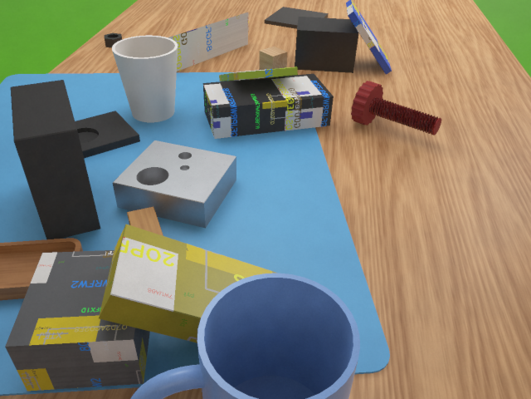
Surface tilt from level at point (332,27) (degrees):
1
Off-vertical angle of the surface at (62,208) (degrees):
0
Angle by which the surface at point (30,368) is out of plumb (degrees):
0
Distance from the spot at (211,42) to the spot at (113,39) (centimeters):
15.4
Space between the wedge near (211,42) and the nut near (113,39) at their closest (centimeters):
9.9
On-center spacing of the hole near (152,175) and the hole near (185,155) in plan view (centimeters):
4.1
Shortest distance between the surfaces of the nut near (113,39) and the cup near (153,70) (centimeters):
20.0
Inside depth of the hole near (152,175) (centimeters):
1.6
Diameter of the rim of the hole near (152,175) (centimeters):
2.8
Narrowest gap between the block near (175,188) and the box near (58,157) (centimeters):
1.8
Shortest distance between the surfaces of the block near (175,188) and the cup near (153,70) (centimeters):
8.2
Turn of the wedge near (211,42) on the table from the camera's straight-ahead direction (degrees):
39
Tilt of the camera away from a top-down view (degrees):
52
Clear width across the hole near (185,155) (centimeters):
1.2
